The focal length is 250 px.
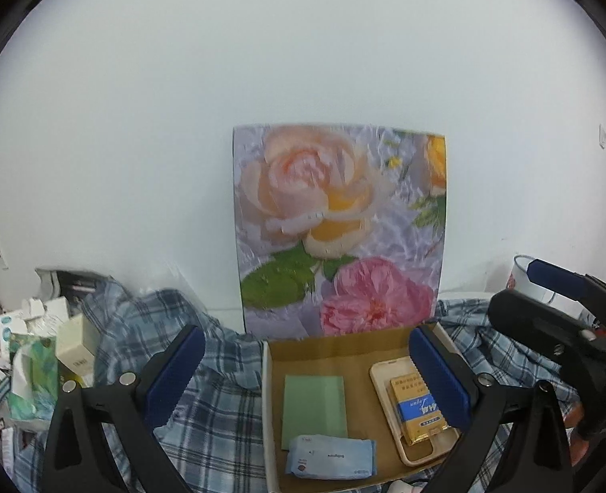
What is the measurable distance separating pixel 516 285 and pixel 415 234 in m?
0.28

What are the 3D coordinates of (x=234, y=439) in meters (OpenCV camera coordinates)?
(-0.074, 0.203, 0.194)

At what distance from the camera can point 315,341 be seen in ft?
0.92

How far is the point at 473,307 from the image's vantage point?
33.1 centimetres

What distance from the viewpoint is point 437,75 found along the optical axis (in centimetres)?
26.8

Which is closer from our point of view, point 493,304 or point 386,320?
point 493,304

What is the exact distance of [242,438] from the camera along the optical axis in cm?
19.6

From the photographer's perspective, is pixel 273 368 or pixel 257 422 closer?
pixel 257 422

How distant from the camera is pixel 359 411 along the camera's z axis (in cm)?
22.4

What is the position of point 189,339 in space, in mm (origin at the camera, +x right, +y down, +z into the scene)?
(-49, 39, 92)

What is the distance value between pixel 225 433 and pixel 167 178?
1.100 ft

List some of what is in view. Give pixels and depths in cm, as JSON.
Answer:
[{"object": "plaid shirt", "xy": [223, 421], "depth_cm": 21.0}]

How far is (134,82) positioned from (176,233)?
253 millimetres

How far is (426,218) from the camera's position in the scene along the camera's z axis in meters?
0.31

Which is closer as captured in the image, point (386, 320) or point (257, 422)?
point (257, 422)

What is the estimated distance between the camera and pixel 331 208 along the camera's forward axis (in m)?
0.31

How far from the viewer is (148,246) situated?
1.124 ft

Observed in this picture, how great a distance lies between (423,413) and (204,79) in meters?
0.48
